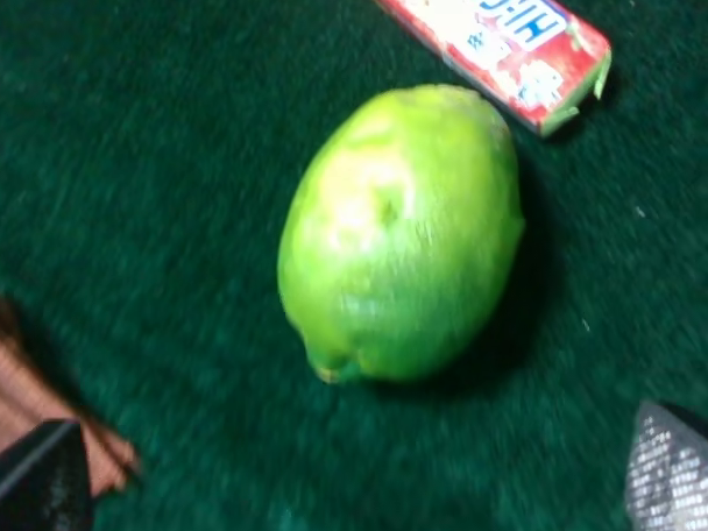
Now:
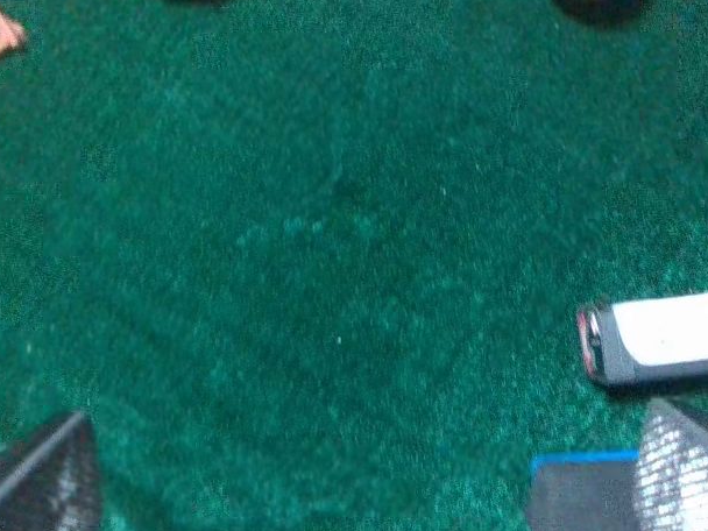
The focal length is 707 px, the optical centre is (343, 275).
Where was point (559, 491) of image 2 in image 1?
out of view
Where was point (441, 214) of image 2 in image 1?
out of view
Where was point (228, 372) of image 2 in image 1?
out of view
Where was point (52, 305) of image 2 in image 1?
out of view
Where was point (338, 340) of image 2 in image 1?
out of view
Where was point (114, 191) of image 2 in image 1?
out of view
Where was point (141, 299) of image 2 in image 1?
out of view
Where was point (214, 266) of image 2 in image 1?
out of view
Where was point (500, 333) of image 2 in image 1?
out of view
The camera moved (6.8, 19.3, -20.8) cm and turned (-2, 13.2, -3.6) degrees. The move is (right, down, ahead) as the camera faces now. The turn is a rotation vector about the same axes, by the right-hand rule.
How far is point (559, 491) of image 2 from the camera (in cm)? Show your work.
In image 1: out of view, so can't triangulate
Depth by eye ≈ 38.5 cm
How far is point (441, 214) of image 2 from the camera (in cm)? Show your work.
In image 1: out of view, so can't triangulate
Depth by eye ≈ 41.6 cm
